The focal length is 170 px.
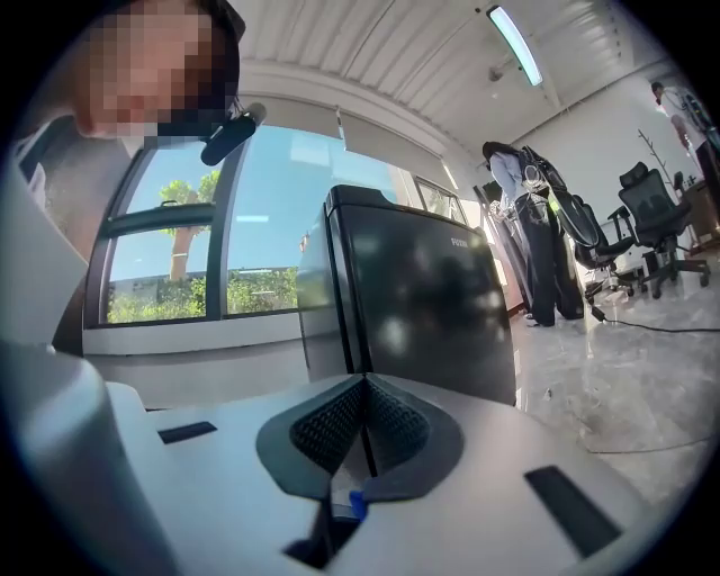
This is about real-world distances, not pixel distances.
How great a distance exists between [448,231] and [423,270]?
0.109 m

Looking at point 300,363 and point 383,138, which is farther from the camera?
point 383,138

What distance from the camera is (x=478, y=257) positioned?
0.295 meters

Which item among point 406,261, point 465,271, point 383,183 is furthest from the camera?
point 383,183

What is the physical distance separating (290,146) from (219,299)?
4.445 feet

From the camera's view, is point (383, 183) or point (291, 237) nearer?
point (291, 237)

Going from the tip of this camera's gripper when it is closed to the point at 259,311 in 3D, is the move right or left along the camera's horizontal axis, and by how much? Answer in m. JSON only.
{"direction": "left", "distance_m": 0.580}

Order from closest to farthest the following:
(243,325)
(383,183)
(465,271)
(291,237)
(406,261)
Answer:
(406,261) → (465,271) → (243,325) → (291,237) → (383,183)

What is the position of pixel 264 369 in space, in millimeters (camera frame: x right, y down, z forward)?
(-349, 278, 515)

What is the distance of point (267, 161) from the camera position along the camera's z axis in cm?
101.3

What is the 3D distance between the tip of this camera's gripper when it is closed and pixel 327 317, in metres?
0.103

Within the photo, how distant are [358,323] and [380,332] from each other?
0.025m

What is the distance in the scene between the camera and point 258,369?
50.4cm

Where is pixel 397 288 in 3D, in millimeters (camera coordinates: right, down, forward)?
(37, -2, 187)

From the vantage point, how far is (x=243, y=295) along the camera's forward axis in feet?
2.711

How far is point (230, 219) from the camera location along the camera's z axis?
31.55 inches

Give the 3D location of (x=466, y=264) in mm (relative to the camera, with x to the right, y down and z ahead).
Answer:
(172, -43, 263)

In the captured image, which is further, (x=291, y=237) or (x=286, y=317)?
(x=291, y=237)

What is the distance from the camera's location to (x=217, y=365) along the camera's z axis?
1.448ft

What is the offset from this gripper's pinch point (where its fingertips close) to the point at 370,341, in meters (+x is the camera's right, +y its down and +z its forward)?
(0.013, -0.003, 0.054)

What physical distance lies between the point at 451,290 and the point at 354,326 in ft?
0.503

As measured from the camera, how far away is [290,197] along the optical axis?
3.530ft

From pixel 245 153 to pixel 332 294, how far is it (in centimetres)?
149.4

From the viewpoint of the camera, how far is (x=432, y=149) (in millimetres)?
2056

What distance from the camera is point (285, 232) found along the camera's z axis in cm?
101.4

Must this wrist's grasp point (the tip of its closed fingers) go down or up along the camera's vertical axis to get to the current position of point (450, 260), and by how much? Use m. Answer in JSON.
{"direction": "up", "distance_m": 0.099}

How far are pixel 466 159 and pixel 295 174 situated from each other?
302.6 centimetres
